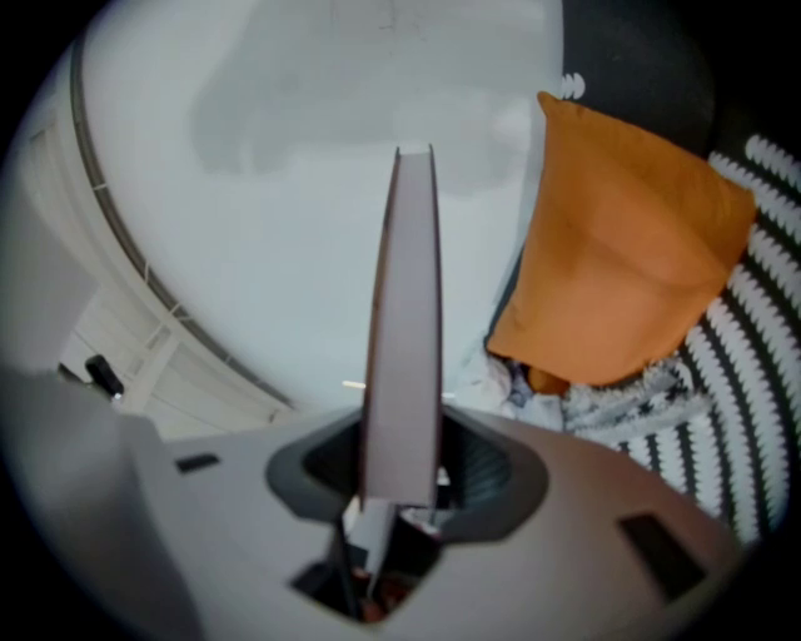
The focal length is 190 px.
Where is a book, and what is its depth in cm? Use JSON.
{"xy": [401, 302], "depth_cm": 10.9}
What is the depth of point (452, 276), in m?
0.493
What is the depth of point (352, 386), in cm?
134.0
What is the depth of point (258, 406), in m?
1.921
